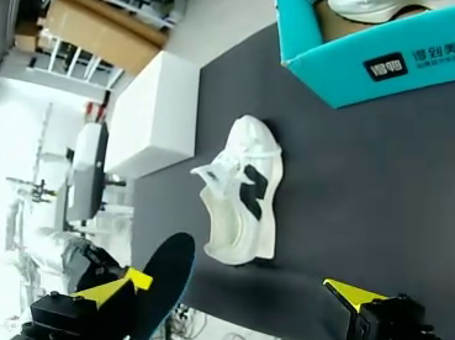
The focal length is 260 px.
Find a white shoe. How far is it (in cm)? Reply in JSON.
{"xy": [243, 178], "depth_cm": 45.3}
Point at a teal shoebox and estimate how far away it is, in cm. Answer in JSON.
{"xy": [391, 56], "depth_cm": 25.1}
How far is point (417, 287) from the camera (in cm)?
27.8
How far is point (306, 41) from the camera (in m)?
0.368
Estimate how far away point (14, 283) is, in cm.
128.5
